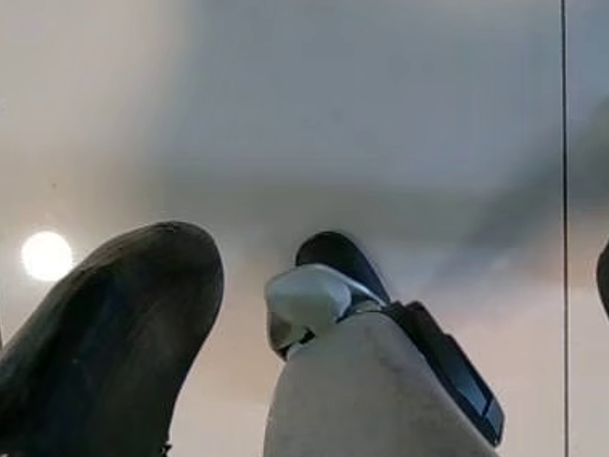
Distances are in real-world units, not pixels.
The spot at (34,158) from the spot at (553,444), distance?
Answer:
57.1 cm
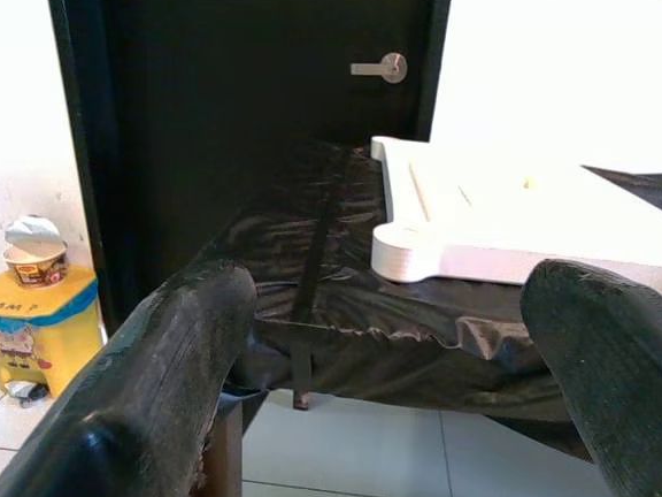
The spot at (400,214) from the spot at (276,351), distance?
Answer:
22.8 cm
